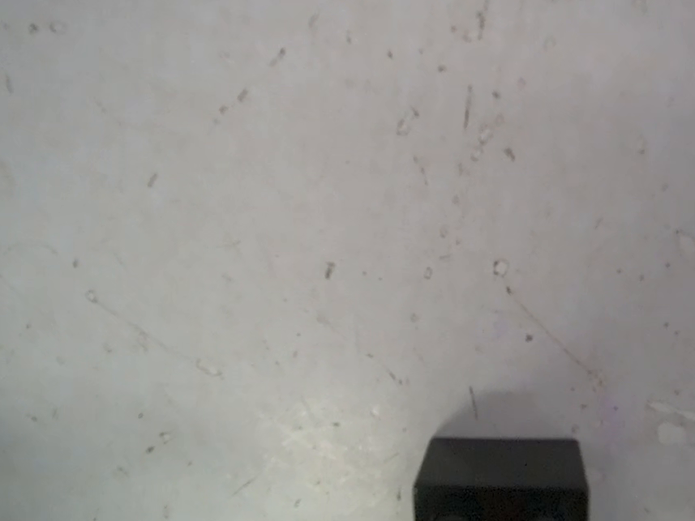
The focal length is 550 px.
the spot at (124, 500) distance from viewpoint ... 14 cm.
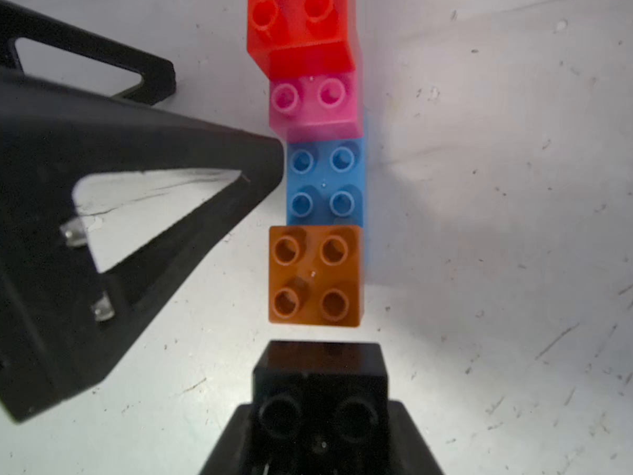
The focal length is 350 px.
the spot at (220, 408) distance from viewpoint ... 17 cm.
